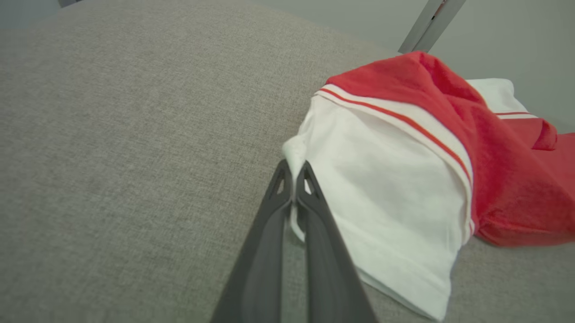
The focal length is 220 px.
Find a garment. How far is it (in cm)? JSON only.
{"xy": [442, 169], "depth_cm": 11.7}
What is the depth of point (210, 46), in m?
0.204
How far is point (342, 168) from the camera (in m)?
0.127
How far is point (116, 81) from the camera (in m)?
0.155
